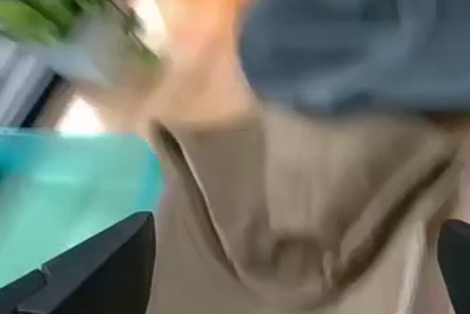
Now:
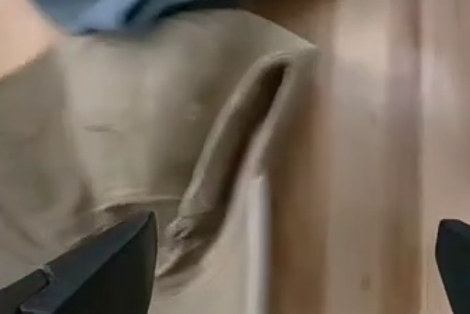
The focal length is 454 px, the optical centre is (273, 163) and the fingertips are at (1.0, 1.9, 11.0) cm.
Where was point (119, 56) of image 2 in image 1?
[311, 132]
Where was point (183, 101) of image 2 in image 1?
[356, 172]
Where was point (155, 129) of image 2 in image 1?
[332, 187]
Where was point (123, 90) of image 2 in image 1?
[311, 155]
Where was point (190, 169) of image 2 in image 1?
[348, 223]
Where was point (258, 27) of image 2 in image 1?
[422, 135]
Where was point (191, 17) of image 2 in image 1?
[372, 117]
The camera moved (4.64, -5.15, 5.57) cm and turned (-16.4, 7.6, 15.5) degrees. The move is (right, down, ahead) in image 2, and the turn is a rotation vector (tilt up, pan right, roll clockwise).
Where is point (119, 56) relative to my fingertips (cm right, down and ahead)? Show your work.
In image 1: (311, 132)
Lens distortion: small
Without the rotation = (311, 132) rotated by (16.4, -7.6, -15.5) degrees = (223, -5)
Parallax in x = 223 - 119 = 104 px
Pixels from centre = 223 - 273 = -50 px
Depth = (focal length * move right - pixels from centre * move ahead) / parallax = (454 * 4.64 - (-50) * 5.57) / 104 = (2106.56 - (-278.5)) / 104 = 2385.06 / 104 = 22.9 cm
Right of the camera = (x - centre x) * depth / focal length = (119 - 273) * 22.9 / 454 = -7.8 cm
Down from the camera = (y - centre y) * depth / focal length = (56 - 163) * 22.9 / 454 = -5.4 cm
From the fingertips = (right, down, depth) - fingertips = (-7.8, -5.4, 22.9) - (1.0, 1.9, 11.0) = (-8.8, -7.3, 11.9) cm
Between the fingers? no
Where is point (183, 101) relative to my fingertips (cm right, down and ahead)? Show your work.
In image 1: (356, 172)
Lens distortion: small
Without the rotation = (356, 172) rotated by (16.4, -7.6, -15.5) degrees = (279, 26)
Parallax in x = 279 - 183 = 96 px
Pixels from centre = 279 - 273 = 6 px
Depth = (focal length * move right - pixels from centre * move ahead) / parallax = (454 * 4.64 - 6 * 5.57) / 96 = (2106.56 - 33.42) / 96 = 2073.14 / 96 = 21.6 cm
Right of the camera = (x - centre x) * depth / focal length = (183 - 273) * 21.6 / 454 = -4.3 cm
Down from the camera = (y - centre y) * depth / focal length = (101 - 163) * 21.6 / 454 = -2.9 cm
From the fingertips = (right, down, depth) - fingertips = (-4.3, -2.9, 21.6) - (1.0, 1.9, 11.0) = (-5.3, -4.8, 10.6) cm
Between the fingers? no
